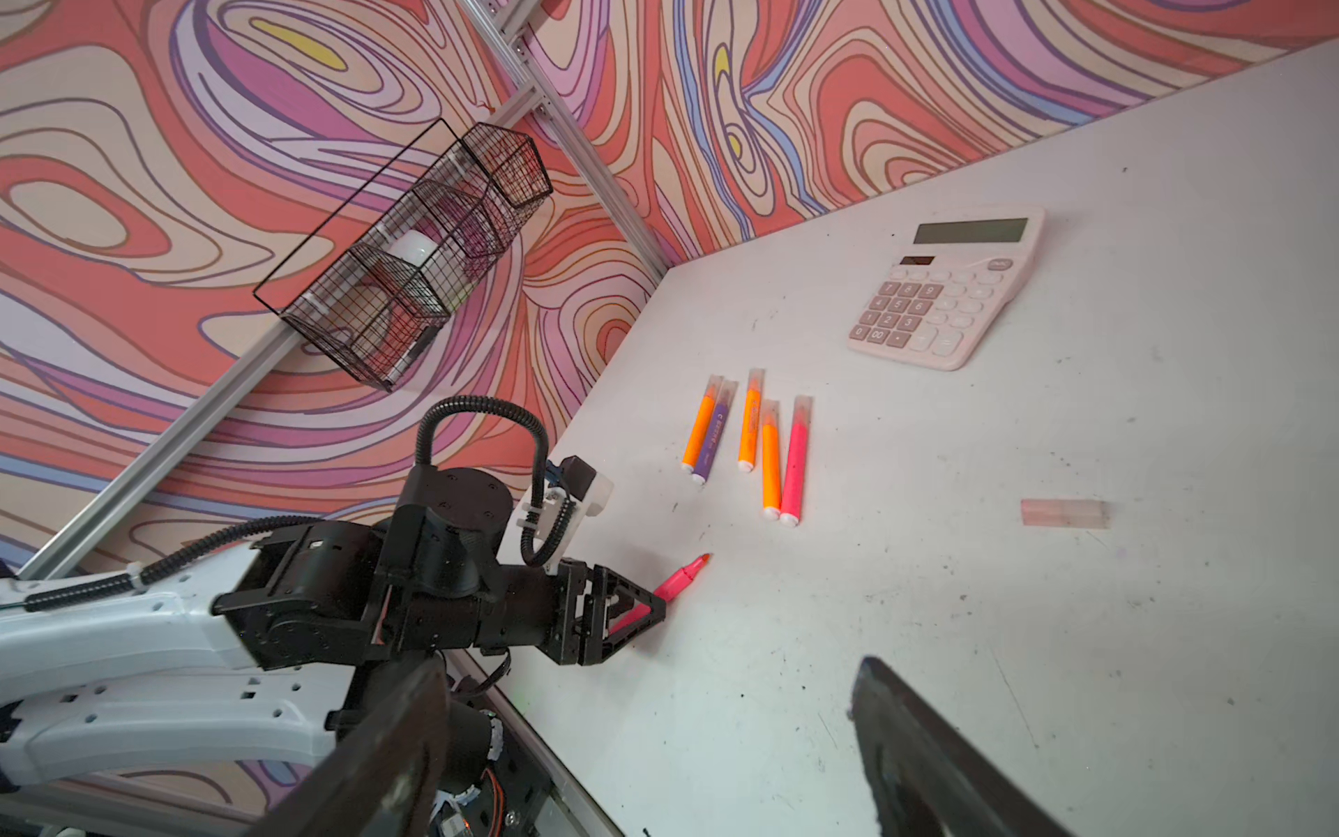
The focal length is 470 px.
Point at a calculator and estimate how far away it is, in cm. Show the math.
Location: (959, 271)
Endpoints: (910, 363), (983, 207)
Size in the image = √((983 - 910)² + (363 - 207)²) = 172 px
Physical size ≈ 15.1 cm
Distance from the camera = focal length × physical size / size in the image = 470 × 15.1 / 172 = 41.3 cm
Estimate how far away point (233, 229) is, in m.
0.572
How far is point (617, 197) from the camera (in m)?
0.901
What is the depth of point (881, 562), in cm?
33.1
